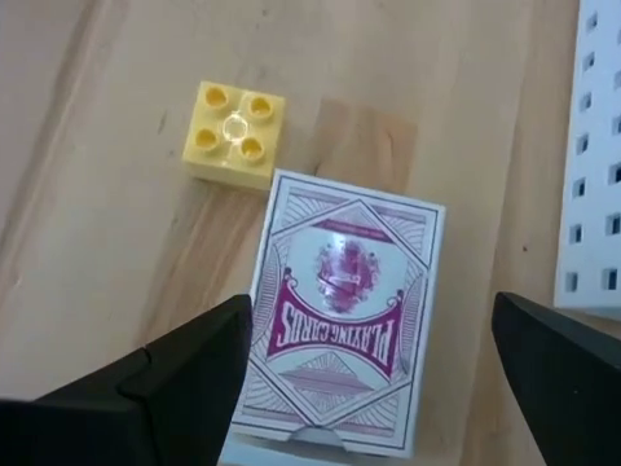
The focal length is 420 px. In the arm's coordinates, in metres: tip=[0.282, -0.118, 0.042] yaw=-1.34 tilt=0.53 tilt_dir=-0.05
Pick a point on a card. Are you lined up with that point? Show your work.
Card: pixel (349, 304)
Where the gripper would land: (351, 309)
Offset right in the image ≈ -0.001 m
Offset up in the image ≈ 0.002 m
Image right, in the arm's axes = (cos(yaw), sin(yaw)) = (cos(-1.34), sin(-1.34)) = (0.229, -0.973)
Image up, in the arm's axes = (-sin(yaw), cos(yaw)) = (0.973, 0.229)
Move = offset right × image right + offset up × image up = -0.001 × (0.229, -0.973) + 0.002 × (0.973, 0.229) = (0.002, 0.001) m
Goal = tip + move = (0.282, -0.118) + (0.002, 0.001) = (0.284, -0.117) m
Distance to move = √(0.002² + 0.001²) = 0.002 m
Lined up (within 0.02 m)? 0.002 < 0.02, so yes
